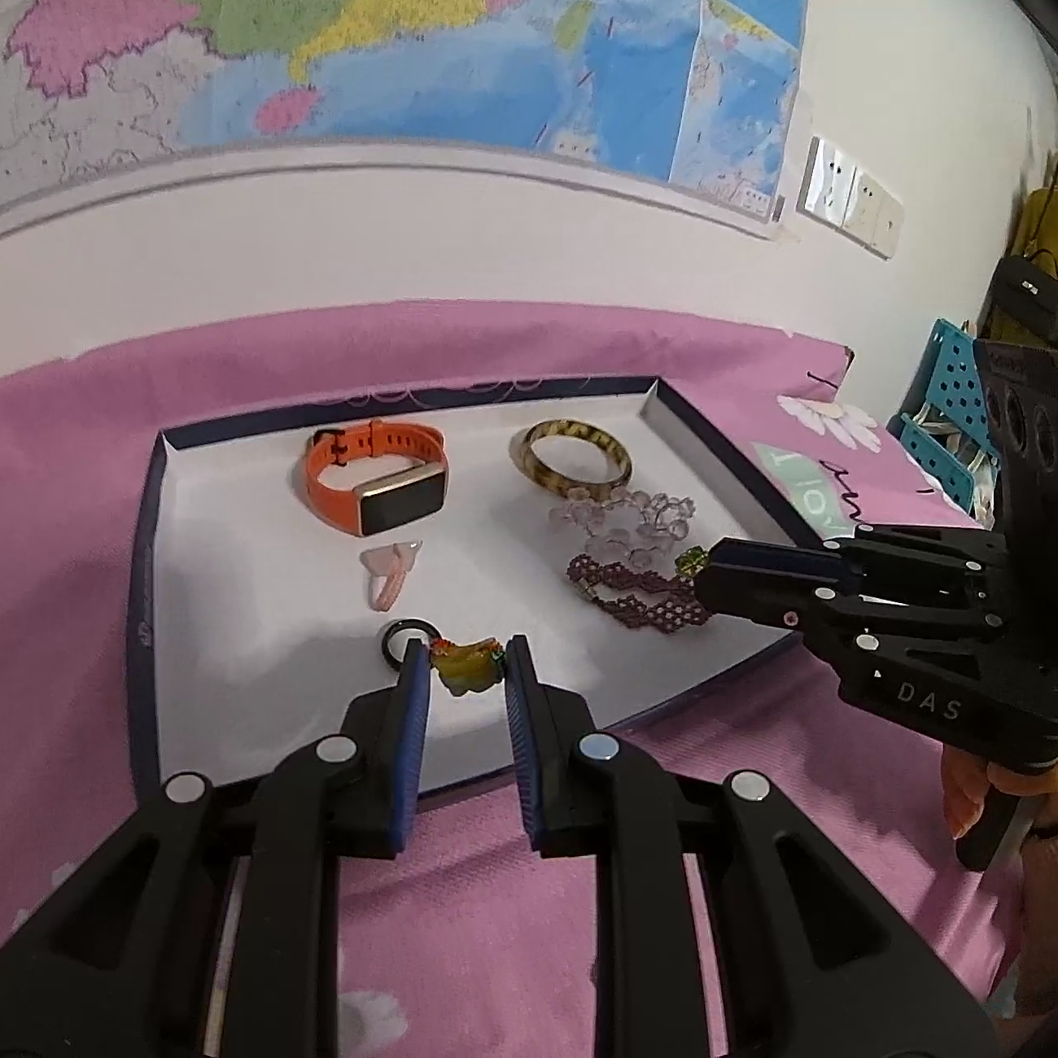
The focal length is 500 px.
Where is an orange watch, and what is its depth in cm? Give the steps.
Position in the image: (389, 501)
Edges: (306, 489), (447, 463)
Span in the image = √((447 - 306)² + (489 - 463)²) = 143 px
Physical span ≈ 6.2 cm
Depth = focal length × physical span / span in the image = 500 × 6.2 / 143 = 21.7 cm
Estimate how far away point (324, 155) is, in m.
0.23
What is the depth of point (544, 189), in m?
0.28
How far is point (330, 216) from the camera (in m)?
0.26
